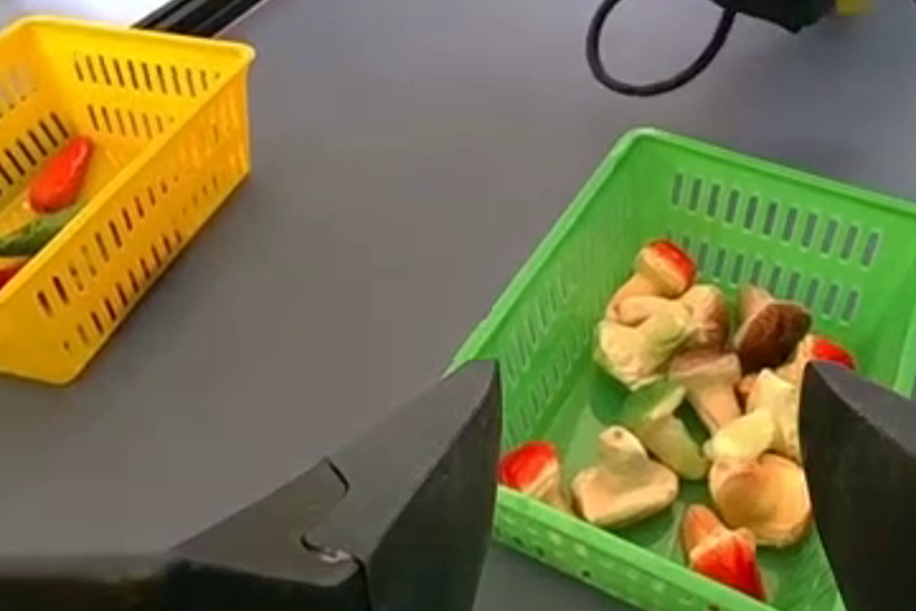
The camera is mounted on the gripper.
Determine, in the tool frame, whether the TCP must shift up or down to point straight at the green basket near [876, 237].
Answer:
down
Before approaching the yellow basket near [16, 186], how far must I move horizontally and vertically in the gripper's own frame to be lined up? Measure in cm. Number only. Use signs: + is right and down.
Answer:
[-25.5, 3.6]
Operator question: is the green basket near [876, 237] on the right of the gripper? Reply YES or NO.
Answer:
YES
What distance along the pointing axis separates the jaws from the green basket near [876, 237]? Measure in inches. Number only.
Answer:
6.4
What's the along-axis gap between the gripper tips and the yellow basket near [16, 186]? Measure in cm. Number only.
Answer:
24.4
